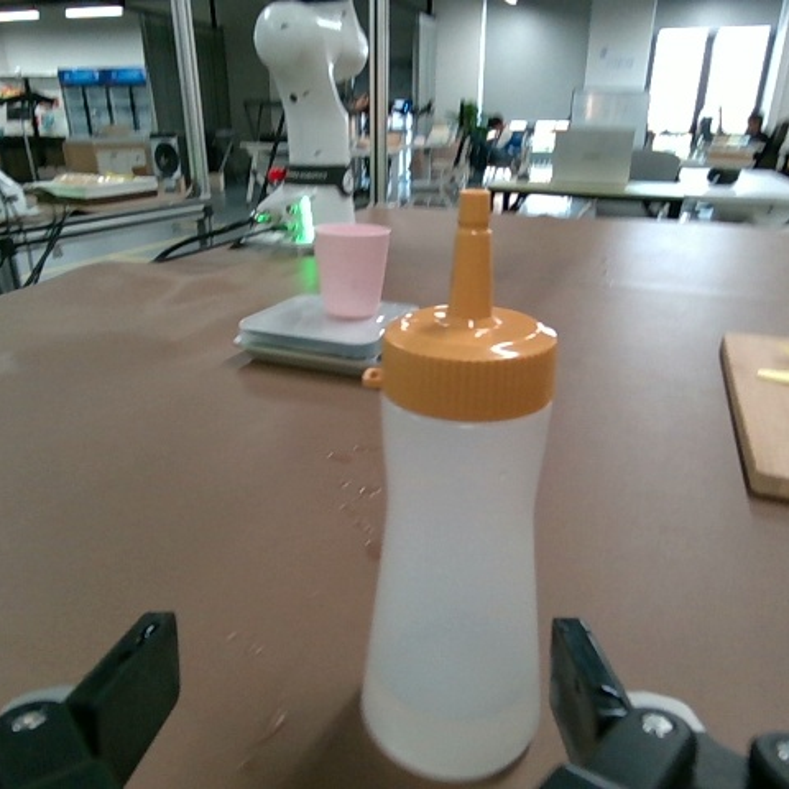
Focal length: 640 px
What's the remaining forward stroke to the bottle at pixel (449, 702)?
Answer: About 0.051 m.
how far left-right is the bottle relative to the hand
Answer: Should be 0.024 m right.
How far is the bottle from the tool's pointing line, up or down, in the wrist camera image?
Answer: Looks like 0.053 m down.
